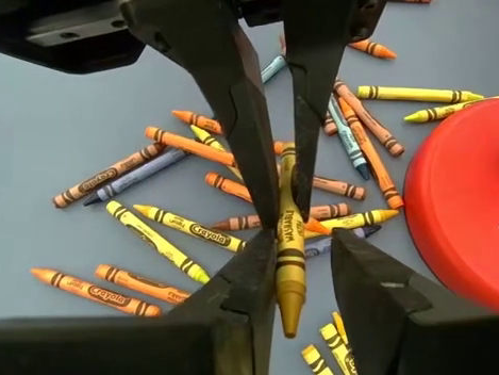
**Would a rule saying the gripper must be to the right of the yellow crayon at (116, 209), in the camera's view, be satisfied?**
Yes

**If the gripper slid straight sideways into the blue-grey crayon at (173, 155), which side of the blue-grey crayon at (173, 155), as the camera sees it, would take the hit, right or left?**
Right

